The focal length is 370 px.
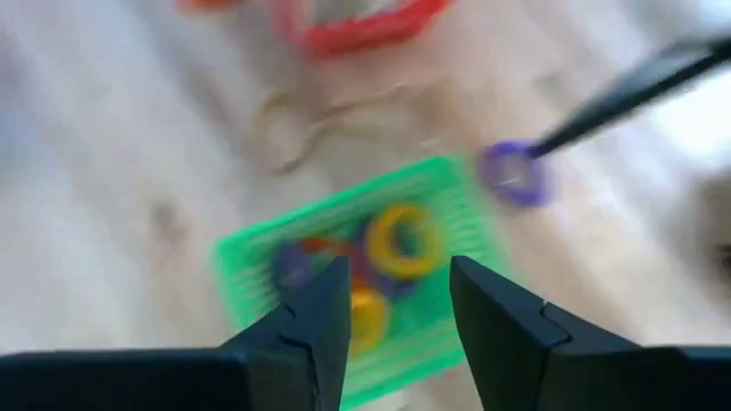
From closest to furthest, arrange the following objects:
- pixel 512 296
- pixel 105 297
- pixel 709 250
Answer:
1. pixel 512 296
2. pixel 105 297
3. pixel 709 250

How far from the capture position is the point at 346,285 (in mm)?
85

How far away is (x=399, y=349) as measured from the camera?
10.04 inches

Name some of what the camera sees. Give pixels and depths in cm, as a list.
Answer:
- green basket (361,274): 25.9 cm

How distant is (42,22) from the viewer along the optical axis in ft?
0.896

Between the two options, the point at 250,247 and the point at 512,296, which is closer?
the point at 512,296

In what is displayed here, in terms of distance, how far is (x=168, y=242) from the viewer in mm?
258

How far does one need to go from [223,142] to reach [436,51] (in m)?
0.174

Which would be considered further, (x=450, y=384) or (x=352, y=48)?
(x=352, y=48)

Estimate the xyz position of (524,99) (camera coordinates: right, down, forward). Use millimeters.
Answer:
(116, -81, 281)

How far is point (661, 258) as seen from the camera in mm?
271

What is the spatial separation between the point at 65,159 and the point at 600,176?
15.40 inches

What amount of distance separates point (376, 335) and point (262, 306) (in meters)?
0.081

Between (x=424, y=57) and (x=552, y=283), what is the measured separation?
192 mm

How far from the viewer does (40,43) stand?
0.890ft

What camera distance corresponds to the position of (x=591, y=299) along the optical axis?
10.42 inches

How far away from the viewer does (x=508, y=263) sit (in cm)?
26.6

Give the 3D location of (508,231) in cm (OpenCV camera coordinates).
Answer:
(9.8, 1.8, 26.8)
